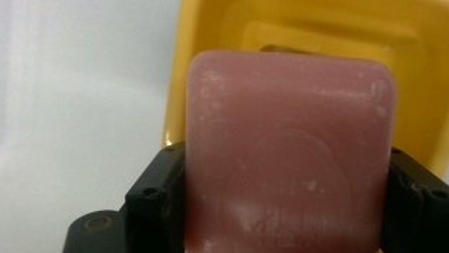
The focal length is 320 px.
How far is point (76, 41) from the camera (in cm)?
13.5
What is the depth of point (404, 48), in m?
0.112
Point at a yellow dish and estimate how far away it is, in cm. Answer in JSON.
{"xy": [409, 22], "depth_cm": 10.1}
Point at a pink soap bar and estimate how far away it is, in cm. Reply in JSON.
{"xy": [291, 111], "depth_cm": 6.2}
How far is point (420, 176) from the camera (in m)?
0.074
